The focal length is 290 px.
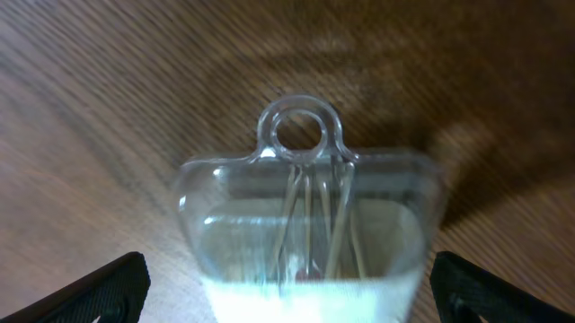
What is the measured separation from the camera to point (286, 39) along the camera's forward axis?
0.087 metres

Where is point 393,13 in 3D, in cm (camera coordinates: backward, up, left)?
(-8.2, 4.2, -3.1)

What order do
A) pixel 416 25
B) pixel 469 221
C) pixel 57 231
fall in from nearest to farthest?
pixel 416 25 < pixel 469 221 < pixel 57 231

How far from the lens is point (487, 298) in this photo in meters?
0.068

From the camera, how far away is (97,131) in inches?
4.19

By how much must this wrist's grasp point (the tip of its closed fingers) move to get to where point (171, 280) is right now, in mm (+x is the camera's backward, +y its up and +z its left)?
(-41, -21, 53)

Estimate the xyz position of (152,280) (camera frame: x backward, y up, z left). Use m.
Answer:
(-0.137, -0.057, 0.063)

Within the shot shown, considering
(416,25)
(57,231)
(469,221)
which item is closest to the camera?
(416,25)

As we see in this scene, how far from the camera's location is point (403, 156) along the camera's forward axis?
99 mm

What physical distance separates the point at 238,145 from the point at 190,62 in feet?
0.103

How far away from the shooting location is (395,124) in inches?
3.75

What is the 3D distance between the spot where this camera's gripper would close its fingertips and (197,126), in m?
0.056

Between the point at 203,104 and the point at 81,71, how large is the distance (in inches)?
1.68

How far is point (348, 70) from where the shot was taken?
0.294 feet

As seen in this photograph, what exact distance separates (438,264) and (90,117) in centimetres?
12.8

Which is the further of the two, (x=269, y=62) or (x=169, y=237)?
(x=169, y=237)

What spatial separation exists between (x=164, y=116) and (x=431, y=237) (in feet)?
0.356

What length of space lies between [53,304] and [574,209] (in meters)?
0.158

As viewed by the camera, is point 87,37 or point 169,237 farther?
point 169,237

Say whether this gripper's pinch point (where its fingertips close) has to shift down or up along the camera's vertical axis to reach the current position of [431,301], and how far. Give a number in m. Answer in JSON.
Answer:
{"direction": "down", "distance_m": 0.027}

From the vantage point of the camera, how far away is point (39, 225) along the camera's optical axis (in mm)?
129

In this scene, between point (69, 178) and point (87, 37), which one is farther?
point (69, 178)

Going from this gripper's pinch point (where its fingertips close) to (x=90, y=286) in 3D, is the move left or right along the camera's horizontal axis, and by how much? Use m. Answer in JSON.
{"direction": "left", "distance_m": 0.047}

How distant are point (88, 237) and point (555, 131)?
7.20 inches

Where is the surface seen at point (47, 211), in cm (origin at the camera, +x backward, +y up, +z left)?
(-12.5, -2.2, 10.3)

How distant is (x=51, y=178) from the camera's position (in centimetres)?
11.7

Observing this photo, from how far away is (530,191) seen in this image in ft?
0.331
